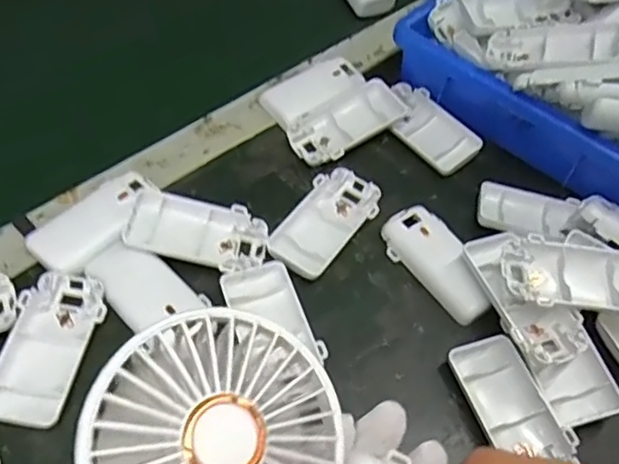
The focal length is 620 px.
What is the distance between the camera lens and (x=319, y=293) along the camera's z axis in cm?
42.4

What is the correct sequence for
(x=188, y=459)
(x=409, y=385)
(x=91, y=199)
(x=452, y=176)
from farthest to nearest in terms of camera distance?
(x=452, y=176) > (x=91, y=199) > (x=409, y=385) > (x=188, y=459)

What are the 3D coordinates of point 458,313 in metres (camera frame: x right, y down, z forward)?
(0.102, 0.056, 0.423)

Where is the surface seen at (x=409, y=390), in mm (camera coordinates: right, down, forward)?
(63, 100, 391)

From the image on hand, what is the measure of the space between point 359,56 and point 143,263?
0.975 feet

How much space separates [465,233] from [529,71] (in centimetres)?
13.0

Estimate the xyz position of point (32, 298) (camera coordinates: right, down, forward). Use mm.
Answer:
(-174, 42, 390)

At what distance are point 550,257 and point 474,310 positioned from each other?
63mm

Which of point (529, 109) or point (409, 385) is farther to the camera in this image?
point (529, 109)

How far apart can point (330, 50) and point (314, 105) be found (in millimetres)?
97

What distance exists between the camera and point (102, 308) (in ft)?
1.273

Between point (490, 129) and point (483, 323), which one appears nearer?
point (483, 323)

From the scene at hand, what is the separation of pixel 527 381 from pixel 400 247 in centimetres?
12.3

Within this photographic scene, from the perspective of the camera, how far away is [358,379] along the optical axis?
392 mm

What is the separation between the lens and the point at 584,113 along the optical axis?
445 millimetres

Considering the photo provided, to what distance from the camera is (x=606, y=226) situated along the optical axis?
0.442m

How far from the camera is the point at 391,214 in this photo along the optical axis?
18.51 inches

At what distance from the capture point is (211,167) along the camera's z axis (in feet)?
1.581

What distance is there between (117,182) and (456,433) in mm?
288

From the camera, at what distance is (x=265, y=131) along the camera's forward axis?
511mm

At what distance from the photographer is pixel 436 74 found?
51.5 centimetres

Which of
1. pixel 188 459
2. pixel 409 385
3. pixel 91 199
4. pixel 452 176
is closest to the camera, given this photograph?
pixel 188 459

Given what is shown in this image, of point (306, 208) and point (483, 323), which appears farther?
point (306, 208)
